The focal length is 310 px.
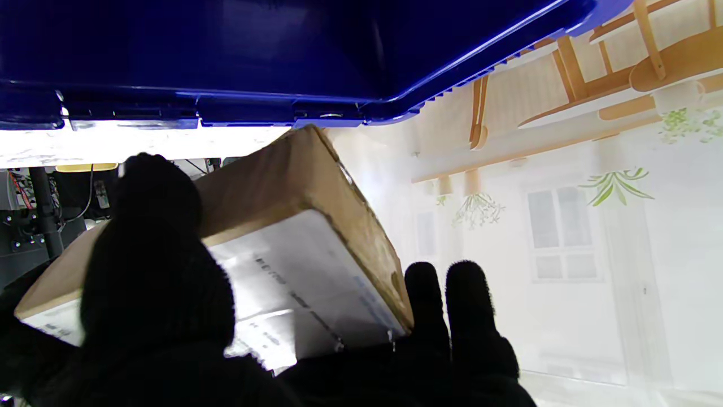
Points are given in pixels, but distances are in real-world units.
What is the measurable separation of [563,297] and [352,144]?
50.8cm

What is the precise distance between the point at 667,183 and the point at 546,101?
214 millimetres

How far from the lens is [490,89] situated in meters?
0.594

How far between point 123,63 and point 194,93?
0.039 metres

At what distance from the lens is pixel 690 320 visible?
0.381 m

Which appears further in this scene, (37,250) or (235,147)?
(37,250)

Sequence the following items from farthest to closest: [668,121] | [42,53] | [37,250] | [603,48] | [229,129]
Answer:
[37,250] → [229,129] → [603,48] → [668,121] → [42,53]

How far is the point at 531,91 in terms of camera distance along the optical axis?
21.44 inches

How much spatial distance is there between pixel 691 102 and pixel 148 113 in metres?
0.620

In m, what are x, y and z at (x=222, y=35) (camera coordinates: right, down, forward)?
(-0.091, -0.124, 0.211)

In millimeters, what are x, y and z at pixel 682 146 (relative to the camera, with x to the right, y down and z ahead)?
(436, -94, 403)

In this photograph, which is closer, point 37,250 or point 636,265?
point 636,265

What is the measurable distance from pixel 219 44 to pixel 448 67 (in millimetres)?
166

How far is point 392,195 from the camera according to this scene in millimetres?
723

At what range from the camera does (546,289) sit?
49.5cm

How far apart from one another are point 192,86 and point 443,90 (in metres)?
0.184

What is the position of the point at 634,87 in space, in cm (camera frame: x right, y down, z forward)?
(41.0, -18.9, 44.5)

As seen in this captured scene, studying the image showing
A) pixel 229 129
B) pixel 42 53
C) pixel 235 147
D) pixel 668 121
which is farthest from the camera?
pixel 235 147

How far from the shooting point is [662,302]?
0.400 meters

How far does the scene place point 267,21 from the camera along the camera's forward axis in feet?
0.753

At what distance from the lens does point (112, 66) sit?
175 millimetres

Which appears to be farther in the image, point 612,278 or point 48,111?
point 612,278

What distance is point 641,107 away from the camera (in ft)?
1.437
